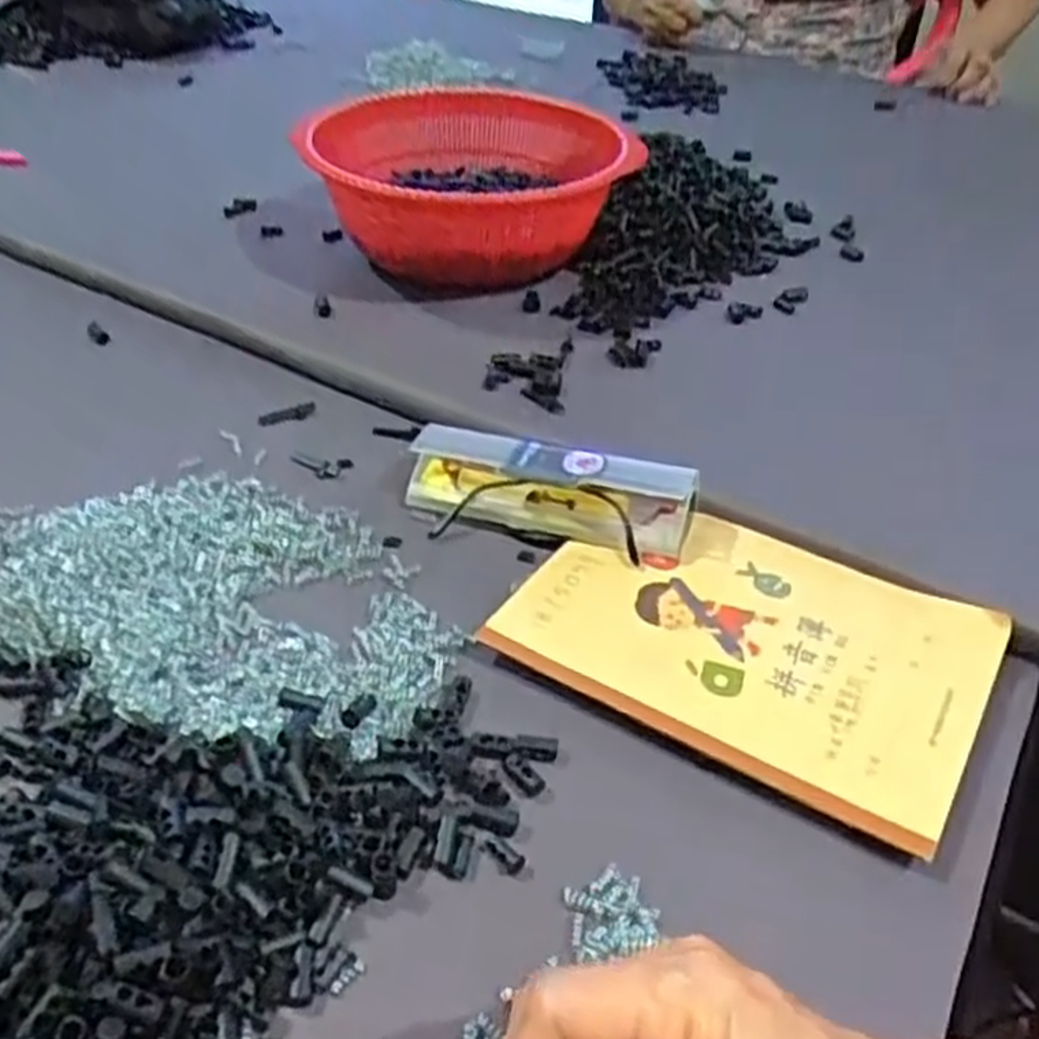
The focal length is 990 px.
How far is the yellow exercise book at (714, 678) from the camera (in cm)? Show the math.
Endpoints: (508, 597), (970, 756)
Actual size: about 22.8 cm
Apparent size = sqrt((970 - 508)^2 + (756 - 597)^2) = 489 px
Depth = focal length * actual size / apparent size = 990 * 22.8 / 489 = 46.2 cm
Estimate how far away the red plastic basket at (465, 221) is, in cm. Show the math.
Endpoints: (293, 147), (646, 147)
Actual size: about 26.2 cm
Apparent size = 646 - 293 = 353 px
Depth = focal length * actual size / apparent size = 990 * 26.2 / 353 = 73.5 cm
